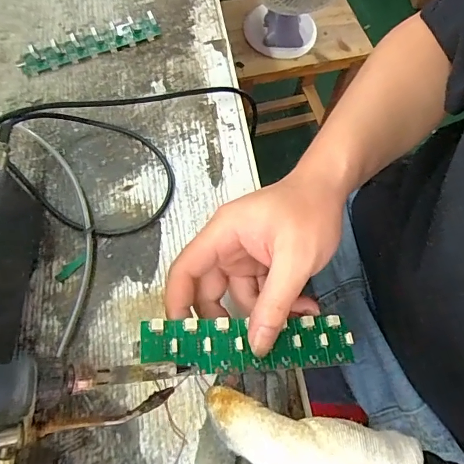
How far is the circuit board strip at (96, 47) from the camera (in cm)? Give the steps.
Edge pixels: (17, 66), (158, 24)
Real size: about 14.8 cm
Size in pixels = sqrt((158 - 17)^2 + (66 - 24)^2) = 147 px
Focal length: about 420 px
Depth = focal length * real size / size in pixels = 420 * 14.8 / 147 = 42.3 cm
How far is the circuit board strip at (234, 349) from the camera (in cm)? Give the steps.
Edge pixels: (138, 346), (354, 342)
Real size: about 13.1 cm
Size in pixels = sqrt((354 - 138)^2 + (346 - 342)^2) = 216 px
Depth = focal length * real size / size in pixels = 420 * 13.1 / 216 = 25.5 cm
